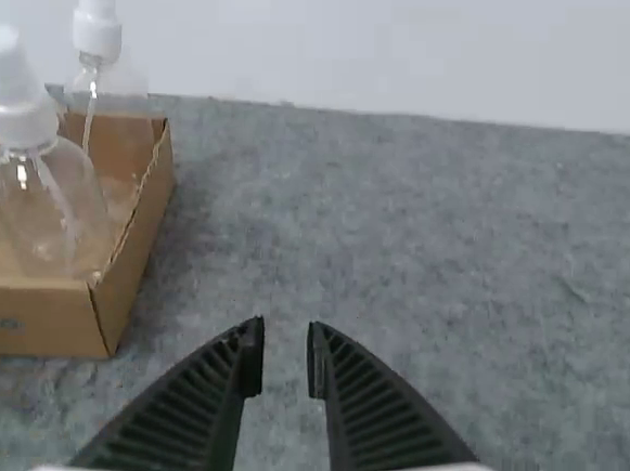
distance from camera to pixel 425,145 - 42.9 centimetres
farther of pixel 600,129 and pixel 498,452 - pixel 600,129
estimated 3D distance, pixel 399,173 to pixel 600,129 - 23.4 centimetres
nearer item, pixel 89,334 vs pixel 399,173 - pixel 89,334
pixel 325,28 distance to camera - 42.5 centimetres
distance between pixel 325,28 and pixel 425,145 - 13.4 centimetres
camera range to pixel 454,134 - 44.8 centimetres
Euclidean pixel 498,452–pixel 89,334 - 19.1 centimetres
